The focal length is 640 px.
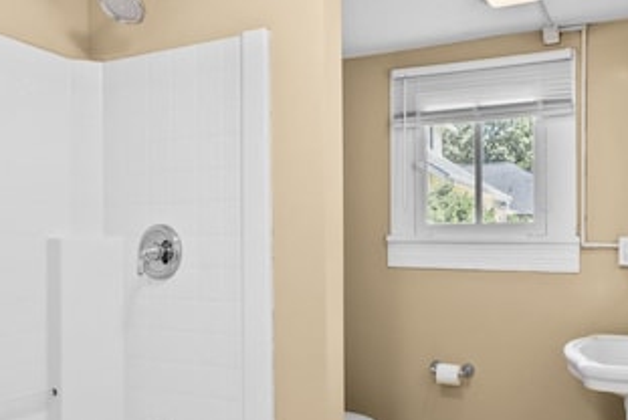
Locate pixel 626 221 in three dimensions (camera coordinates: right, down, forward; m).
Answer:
(1.35, 0.05, 2.73)

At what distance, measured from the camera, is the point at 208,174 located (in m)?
2.07

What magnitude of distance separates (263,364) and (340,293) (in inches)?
12.7

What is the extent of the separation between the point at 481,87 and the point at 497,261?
2.66 ft

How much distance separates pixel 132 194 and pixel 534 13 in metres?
1.79

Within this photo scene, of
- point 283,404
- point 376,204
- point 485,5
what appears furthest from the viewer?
point 376,204

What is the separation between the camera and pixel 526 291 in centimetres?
289

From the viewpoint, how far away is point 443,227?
310 centimetres

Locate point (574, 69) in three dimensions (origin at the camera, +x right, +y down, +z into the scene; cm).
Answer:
(114, -61, 285)

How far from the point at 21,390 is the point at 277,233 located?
970 millimetres

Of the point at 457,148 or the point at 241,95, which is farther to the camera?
the point at 457,148

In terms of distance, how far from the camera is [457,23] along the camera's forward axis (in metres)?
2.85

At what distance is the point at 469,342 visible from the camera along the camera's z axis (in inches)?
118

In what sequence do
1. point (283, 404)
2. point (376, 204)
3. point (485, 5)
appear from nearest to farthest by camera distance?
point (283, 404)
point (485, 5)
point (376, 204)

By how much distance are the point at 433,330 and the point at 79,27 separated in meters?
2.01

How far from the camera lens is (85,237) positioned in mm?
2192

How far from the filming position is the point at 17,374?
6.58 feet

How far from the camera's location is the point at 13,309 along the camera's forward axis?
2007 millimetres

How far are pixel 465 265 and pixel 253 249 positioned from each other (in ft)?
4.58

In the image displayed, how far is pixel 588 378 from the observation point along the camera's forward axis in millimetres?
2141

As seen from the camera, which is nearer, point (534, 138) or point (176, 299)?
point (176, 299)

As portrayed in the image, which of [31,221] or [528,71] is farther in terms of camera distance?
[528,71]

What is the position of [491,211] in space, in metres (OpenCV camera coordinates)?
(0.83, 0.01, 2.99)
